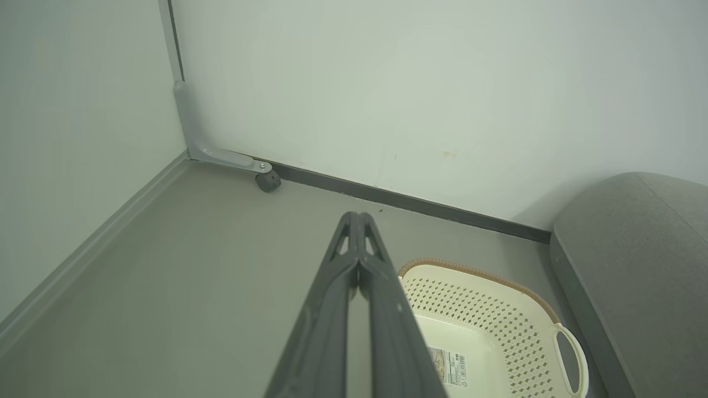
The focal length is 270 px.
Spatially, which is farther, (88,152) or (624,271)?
(624,271)

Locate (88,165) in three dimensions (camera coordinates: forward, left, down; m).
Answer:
(0.429, 0.453, -0.078)

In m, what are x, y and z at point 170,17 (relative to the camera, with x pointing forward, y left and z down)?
(0.506, 0.369, -0.386)

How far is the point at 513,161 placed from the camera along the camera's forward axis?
65.2 centimetres

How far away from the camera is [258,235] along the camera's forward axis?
0.635 meters

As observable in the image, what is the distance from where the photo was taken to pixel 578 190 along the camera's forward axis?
678 millimetres

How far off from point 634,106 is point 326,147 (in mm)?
679

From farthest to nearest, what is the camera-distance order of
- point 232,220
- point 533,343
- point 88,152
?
point 232,220 > point 533,343 > point 88,152

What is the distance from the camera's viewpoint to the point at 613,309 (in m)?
0.497

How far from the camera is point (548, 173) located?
2.165 ft

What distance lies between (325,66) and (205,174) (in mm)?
442

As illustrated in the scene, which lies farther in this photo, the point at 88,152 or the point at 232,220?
the point at 232,220

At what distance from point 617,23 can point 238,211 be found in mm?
857

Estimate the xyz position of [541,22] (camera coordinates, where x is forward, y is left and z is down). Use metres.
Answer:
(0.461, -0.333, -0.341)

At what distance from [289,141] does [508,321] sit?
2.142 ft

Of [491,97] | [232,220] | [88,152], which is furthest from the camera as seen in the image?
[232,220]

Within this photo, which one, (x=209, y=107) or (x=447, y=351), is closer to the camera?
(x=447, y=351)

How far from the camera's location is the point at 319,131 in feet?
2.208

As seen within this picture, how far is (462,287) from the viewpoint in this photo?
1.709ft

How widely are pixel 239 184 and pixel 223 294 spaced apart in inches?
12.79

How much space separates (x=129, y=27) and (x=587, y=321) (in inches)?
41.48

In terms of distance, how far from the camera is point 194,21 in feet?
1.764

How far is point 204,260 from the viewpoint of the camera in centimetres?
56.2
